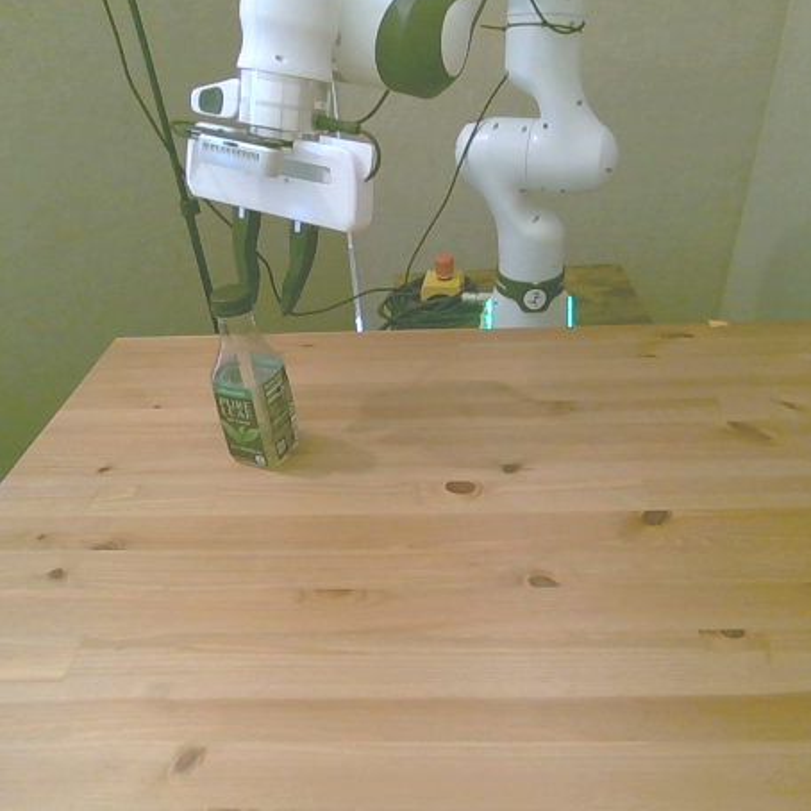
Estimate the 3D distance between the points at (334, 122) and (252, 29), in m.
0.10
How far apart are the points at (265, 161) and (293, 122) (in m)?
0.06
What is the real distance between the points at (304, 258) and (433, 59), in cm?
21.8
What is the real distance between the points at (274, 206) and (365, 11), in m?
0.19
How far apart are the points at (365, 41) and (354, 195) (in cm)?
14.4
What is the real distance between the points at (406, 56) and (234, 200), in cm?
21.4
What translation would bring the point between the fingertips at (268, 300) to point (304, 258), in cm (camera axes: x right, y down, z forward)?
4.3, -3.8, -3.8
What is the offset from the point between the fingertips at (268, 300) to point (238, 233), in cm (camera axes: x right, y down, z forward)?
-2.6, -6.6, -2.1
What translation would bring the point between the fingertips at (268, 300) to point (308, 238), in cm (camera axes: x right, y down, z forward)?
4.9, -5.5, -4.9
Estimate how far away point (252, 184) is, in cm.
67.8
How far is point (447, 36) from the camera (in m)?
0.64
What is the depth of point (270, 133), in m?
0.64
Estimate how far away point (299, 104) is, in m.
0.62
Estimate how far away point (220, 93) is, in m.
0.65
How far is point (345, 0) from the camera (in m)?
0.65
